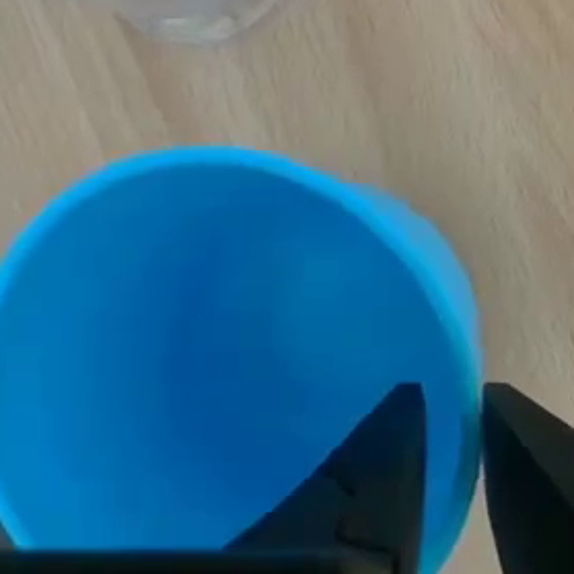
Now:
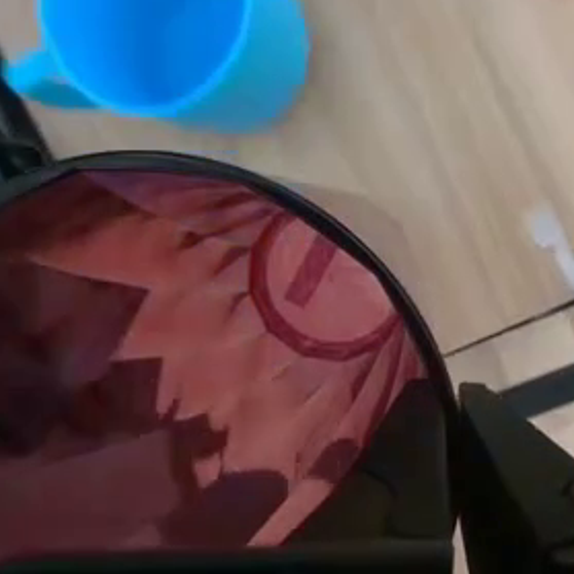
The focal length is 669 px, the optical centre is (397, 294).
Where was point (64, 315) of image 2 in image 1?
out of view
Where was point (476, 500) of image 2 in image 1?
on the gripper
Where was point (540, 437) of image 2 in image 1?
on the gripper
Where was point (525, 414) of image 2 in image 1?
on the gripper
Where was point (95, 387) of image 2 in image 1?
out of view
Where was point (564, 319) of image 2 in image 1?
out of view
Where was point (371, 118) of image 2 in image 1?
hidden
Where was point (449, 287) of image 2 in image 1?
out of view
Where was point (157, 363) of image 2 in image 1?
out of view
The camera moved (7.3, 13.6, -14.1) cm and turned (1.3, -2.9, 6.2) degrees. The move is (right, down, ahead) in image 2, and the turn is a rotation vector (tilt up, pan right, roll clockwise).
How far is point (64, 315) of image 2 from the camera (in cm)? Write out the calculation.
In image 1: out of view, so can't triangulate
Depth by eye ~ 12.7 cm
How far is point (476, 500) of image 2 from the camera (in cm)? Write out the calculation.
In image 1: it moves with the camera, so can't triangulate
Depth by eye ~ 8.6 cm
